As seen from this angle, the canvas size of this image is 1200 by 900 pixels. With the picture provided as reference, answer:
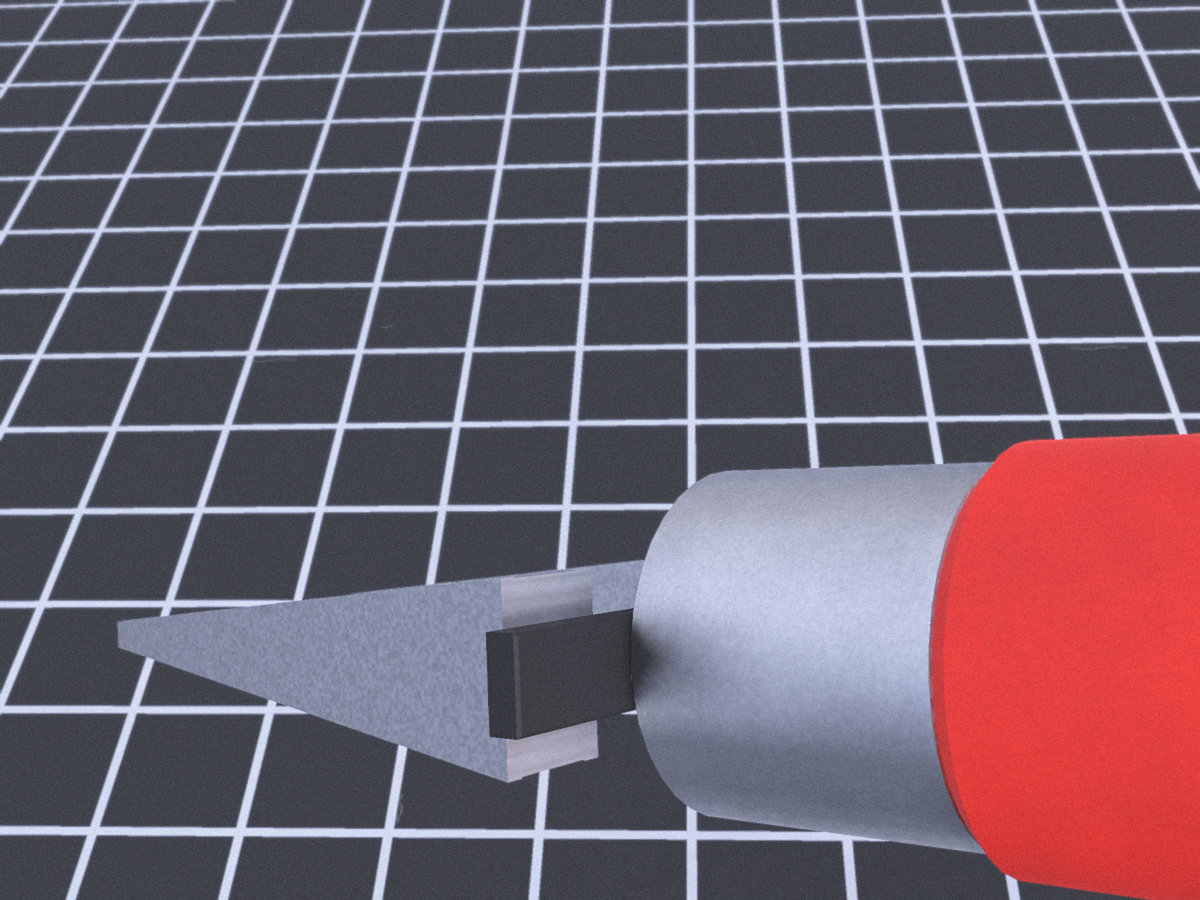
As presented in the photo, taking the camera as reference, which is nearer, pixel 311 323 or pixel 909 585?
pixel 909 585

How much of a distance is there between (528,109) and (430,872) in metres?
0.495

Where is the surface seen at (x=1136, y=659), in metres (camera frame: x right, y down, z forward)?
(0.063, 0.024, 0.176)

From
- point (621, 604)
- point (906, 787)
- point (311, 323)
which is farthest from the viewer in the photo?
point (311, 323)

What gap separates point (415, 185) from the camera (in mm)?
817

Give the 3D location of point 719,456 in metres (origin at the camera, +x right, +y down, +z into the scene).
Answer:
(0.052, 0.003, 0.649)

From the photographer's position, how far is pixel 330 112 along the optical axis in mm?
879

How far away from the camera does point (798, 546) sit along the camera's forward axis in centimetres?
21.3

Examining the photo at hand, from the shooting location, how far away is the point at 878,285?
73.0cm

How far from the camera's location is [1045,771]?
0.603ft

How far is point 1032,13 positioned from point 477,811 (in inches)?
24.97

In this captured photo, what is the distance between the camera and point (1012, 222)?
76.2cm

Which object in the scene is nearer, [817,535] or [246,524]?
[817,535]

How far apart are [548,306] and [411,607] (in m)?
0.514

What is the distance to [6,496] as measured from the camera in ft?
2.151

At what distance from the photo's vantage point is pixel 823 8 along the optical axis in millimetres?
937

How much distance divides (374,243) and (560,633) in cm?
59.3

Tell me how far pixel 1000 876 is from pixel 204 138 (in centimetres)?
60.6

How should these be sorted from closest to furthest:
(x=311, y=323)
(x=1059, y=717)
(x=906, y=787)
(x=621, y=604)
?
(x=1059, y=717) < (x=906, y=787) < (x=621, y=604) < (x=311, y=323)

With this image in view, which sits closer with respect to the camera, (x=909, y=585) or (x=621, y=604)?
(x=909, y=585)

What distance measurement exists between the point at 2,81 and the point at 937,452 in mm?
629

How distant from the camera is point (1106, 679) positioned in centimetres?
17.8

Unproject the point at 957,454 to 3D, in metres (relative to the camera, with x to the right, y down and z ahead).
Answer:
(0.153, 0.002, 0.642)
